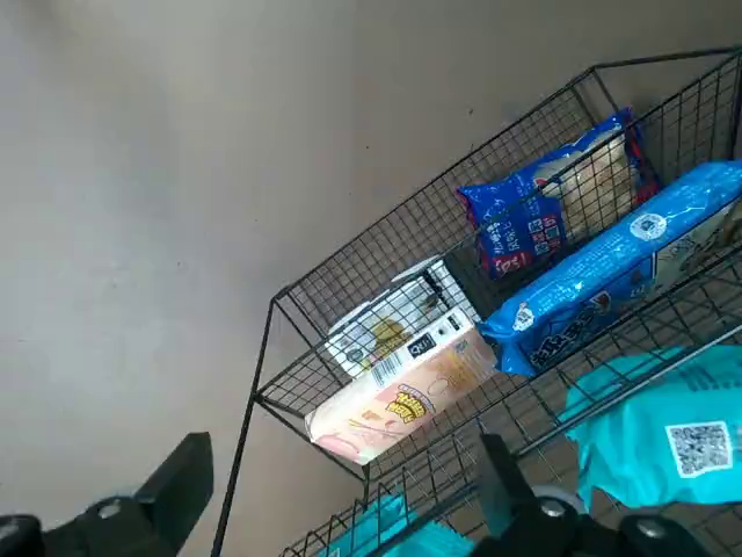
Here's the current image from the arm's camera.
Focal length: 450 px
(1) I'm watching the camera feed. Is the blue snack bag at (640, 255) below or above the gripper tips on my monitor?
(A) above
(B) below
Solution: A
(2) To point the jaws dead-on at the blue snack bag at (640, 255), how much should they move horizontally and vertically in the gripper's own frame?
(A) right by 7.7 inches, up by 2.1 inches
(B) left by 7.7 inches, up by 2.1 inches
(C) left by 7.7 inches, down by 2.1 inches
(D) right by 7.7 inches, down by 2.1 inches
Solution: A
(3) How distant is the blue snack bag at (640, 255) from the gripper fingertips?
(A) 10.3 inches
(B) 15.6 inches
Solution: A
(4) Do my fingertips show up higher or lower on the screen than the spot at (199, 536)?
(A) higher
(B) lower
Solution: A
